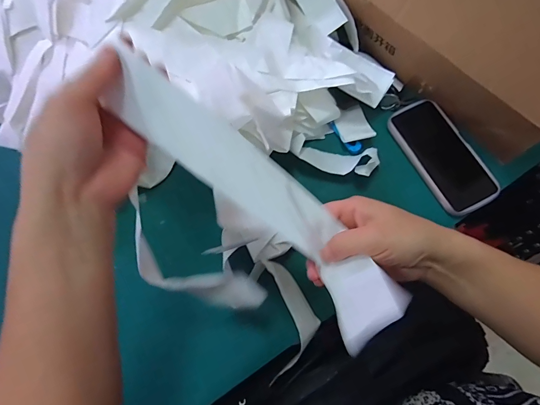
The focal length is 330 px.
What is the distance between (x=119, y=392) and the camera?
24.7 cm

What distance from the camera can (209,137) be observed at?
0.808 feet

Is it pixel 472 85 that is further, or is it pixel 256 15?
pixel 256 15

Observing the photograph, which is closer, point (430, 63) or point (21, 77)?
point (430, 63)

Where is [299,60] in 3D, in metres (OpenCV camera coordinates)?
(0.040, -0.194, 0.450)

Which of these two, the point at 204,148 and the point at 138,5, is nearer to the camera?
the point at 204,148

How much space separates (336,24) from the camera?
0.491 meters

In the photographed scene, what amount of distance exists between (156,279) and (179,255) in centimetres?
17.4

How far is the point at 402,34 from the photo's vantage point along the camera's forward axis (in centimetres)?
43.8

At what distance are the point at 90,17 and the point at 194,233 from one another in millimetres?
319

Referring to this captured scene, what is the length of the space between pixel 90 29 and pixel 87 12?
22mm

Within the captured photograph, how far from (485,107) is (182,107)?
0.386 meters

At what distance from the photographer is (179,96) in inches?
9.40

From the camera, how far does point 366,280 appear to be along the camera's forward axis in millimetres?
247

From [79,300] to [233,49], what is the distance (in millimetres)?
359

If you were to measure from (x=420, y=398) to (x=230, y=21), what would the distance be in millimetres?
483

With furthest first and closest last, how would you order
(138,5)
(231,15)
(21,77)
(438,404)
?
1. (21,77)
2. (231,15)
3. (138,5)
4. (438,404)

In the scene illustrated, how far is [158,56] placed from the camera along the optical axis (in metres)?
0.400

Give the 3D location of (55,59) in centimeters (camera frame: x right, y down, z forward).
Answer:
(-30.6, -20.4, 47.1)

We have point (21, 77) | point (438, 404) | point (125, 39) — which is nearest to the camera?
point (125, 39)

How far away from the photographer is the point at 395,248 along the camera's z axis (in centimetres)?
25.5

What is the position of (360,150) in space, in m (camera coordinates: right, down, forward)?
(0.131, -0.076, 0.478)

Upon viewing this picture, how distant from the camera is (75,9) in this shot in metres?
0.441
